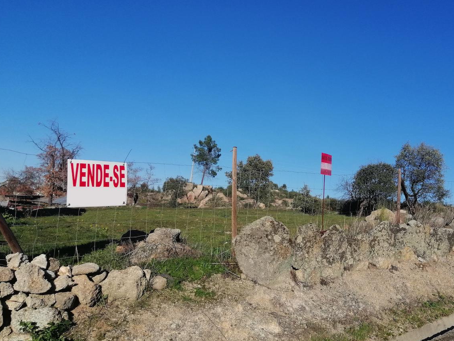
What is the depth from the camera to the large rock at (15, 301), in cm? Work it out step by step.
Opposite edges: (7, 309), (25, 294)
Actual size across the view ≈ 27.2 cm
Size in pixels = sqrt((25 - 7)^2 + (309 - 294)^2) = 23 px
Focal length ≈ 380 px
Distance from the camera = focal length * actual size / size in pixels = 380 * 27.2 / 23 = 449.4 cm
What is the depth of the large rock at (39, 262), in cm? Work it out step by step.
Opposite edges: (30, 262), (48, 262)
Actual size across the view ≈ 22.0 cm
Size in pixels = 48 - 30 = 18 px
Distance from the camera = focal length * actual size / size in pixels = 380 * 22.0 / 18 = 464.4 cm
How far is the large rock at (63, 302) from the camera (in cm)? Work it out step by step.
Opposite edges: (55, 299), (76, 299)
Actual size across the view ≈ 26.5 cm
Size in pixels = 76 - 55 = 21 px
Distance from the camera = focal length * actual size / size in pixels = 380 * 26.5 / 21 = 479.5 cm
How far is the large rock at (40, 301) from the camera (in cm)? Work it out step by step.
Opposite edges: (25, 301), (55, 300)
Actual size across the view ≈ 36.7 cm
Size in pixels = sqrt((55 - 25)^2 + (301 - 300)^2) = 30 px
Distance from the camera = focal length * actual size / size in pixels = 380 * 36.7 / 30 = 464.9 cm
